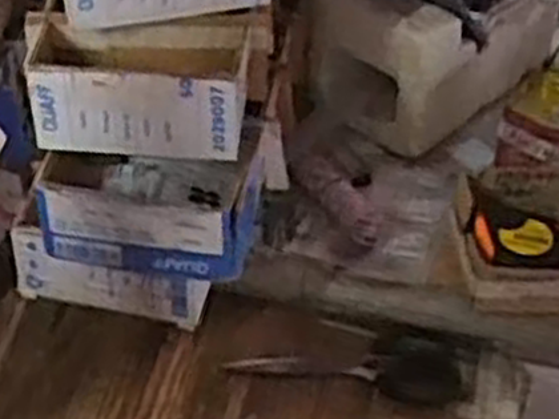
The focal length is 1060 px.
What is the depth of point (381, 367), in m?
0.844
